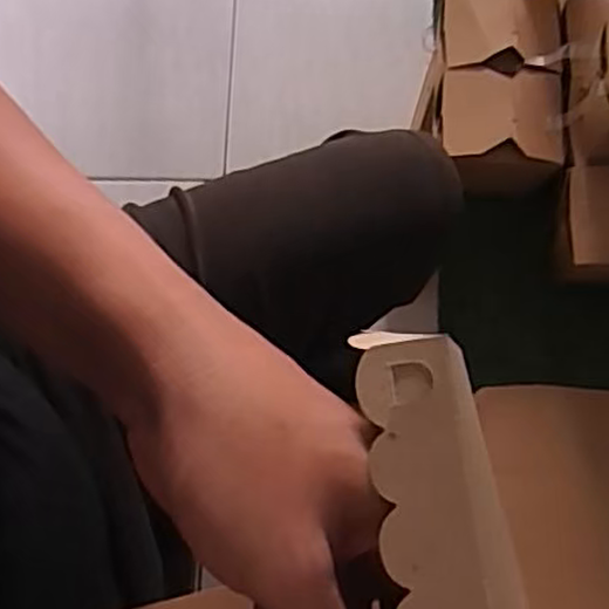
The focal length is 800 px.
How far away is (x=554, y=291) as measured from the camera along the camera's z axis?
2.250 ft

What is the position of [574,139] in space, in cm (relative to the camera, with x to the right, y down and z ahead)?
(21.4, -13.1, 62.5)

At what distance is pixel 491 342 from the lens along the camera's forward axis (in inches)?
27.47

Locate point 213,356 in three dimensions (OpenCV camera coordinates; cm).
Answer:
(-2.8, 1.6, 25.1)

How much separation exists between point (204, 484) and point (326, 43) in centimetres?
103.6

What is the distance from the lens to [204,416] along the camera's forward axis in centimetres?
24.1

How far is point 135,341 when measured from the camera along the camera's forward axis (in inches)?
10.17

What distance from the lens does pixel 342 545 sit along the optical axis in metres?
0.250

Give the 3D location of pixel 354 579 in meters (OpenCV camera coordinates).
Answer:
(0.018, 0.095, 0.282)

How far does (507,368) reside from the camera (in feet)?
2.275

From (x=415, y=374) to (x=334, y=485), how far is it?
0.139 feet

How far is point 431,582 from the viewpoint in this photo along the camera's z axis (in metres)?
0.238

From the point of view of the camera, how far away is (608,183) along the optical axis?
63.2cm

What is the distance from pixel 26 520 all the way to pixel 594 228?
46.0 centimetres

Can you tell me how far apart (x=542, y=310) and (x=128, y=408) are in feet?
1.626

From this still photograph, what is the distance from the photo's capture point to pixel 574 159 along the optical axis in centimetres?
63.1
